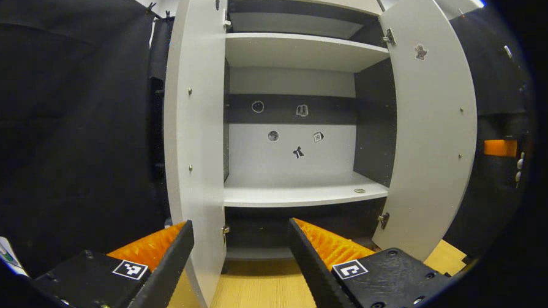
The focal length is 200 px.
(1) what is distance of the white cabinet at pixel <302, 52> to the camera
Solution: About 47.5 centimetres
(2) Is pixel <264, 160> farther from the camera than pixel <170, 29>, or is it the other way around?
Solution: Pixel <170, 29>
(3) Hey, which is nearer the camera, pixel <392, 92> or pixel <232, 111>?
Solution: Pixel <392, 92>
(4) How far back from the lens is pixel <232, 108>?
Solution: About 64.3 centimetres
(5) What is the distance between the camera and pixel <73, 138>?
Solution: About 44.3 centimetres
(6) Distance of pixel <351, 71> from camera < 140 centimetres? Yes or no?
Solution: Yes
